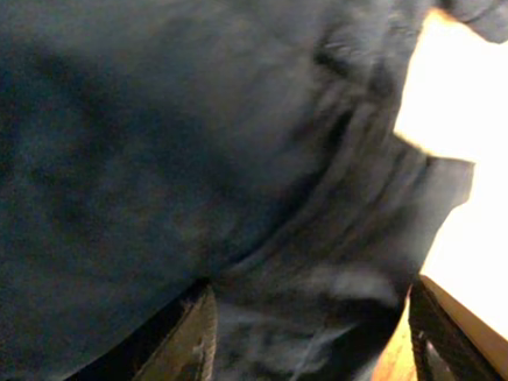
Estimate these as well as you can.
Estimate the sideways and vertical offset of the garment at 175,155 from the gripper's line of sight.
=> left: 3.5 cm, up: 3.4 cm
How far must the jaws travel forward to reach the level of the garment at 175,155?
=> 1.8 cm
